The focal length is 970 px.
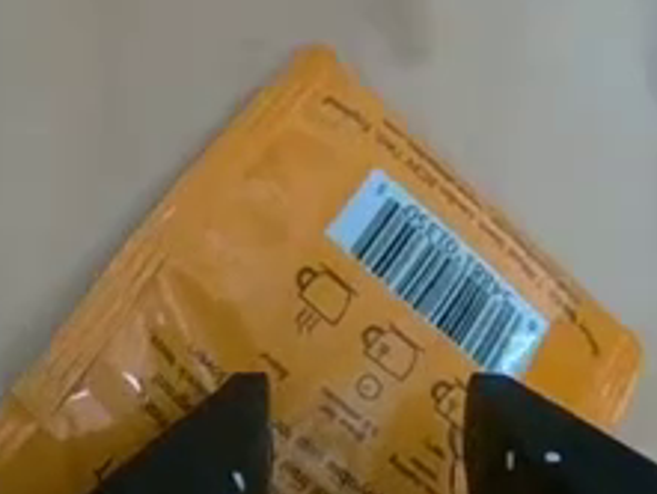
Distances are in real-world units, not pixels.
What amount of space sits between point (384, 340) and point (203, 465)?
0.039 metres

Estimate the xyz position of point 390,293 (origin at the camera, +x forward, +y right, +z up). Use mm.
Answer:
(116, 7, -5)

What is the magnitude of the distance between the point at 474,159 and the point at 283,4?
3.3 cm

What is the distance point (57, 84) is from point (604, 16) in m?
0.090

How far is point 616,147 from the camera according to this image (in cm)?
14.7

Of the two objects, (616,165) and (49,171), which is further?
(616,165)

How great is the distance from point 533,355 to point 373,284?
0.024 meters

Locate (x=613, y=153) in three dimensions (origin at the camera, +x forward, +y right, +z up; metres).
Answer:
(0.146, 0.042, 0.014)

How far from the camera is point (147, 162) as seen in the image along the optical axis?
10.3cm

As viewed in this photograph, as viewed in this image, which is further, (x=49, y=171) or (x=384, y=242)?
(x=384, y=242)

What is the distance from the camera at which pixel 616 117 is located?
0.148 metres

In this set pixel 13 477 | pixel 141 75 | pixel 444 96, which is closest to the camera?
pixel 13 477

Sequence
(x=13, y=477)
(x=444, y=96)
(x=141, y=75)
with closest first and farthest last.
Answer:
(x=13, y=477) → (x=141, y=75) → (x=444, y=96)

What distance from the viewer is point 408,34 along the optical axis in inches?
5.13

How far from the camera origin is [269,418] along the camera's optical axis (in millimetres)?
99

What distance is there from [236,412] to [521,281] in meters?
0.049

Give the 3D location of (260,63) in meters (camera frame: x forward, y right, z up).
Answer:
(0.116, -0.008, 0.022)

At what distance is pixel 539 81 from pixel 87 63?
6.8 centimetres

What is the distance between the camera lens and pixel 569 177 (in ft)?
0.458

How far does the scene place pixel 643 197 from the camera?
0.147 metres

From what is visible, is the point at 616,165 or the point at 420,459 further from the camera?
the point at 616,165

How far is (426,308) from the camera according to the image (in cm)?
11.8

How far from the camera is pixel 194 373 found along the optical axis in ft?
0.329
